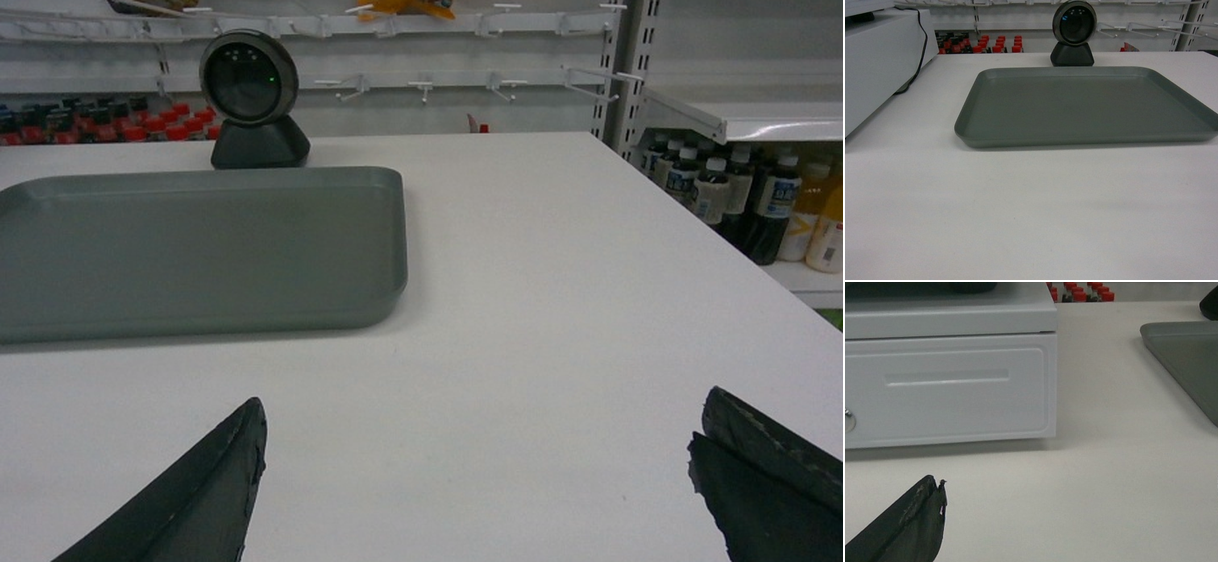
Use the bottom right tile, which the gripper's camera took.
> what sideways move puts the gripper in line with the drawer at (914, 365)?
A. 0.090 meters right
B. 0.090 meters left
B. 0.090 meters left
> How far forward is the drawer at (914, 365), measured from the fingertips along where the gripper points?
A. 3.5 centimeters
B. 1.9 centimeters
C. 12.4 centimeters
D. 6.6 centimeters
C. 12.4 centimeters
